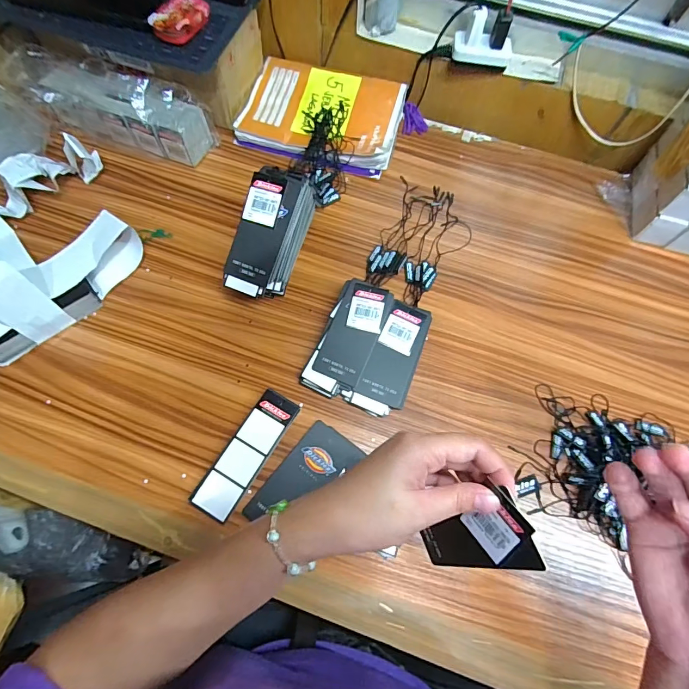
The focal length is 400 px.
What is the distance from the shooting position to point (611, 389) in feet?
1.399

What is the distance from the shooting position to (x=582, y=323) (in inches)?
17.92

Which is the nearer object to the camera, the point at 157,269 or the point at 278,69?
the point at 157,269

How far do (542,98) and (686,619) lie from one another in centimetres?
56.1

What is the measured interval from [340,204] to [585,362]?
339 millimetres

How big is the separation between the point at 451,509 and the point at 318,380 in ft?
0.656

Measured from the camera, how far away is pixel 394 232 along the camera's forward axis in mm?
488

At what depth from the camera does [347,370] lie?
40.8 cm

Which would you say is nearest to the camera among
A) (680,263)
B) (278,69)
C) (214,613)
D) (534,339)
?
(214,613)

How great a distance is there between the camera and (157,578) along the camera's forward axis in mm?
263

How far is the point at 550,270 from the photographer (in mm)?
480

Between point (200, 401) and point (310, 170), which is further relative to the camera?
point (310, 170)

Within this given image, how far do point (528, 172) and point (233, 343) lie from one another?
0.451 m

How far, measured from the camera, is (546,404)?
41.5cm

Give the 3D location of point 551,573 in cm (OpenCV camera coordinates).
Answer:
(18.7, 20.7, 36.1)

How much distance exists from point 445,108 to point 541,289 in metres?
0.302

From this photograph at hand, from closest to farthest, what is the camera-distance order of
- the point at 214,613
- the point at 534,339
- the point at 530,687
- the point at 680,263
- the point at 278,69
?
1. the point at 214,613
2. the point at 530,687
3. the point at 534,339
4. the point at 680,263
5. the point at 278,69

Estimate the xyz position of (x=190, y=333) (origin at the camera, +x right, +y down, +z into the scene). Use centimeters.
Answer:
(-16.4, -1.2, 42.7)

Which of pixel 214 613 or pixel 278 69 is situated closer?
pixel 214 613

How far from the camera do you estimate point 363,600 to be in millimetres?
342

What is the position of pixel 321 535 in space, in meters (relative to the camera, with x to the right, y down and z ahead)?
(-0.013, 0.113, 0.236)

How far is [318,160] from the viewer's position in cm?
51.1

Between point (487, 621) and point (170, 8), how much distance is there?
2.233ft
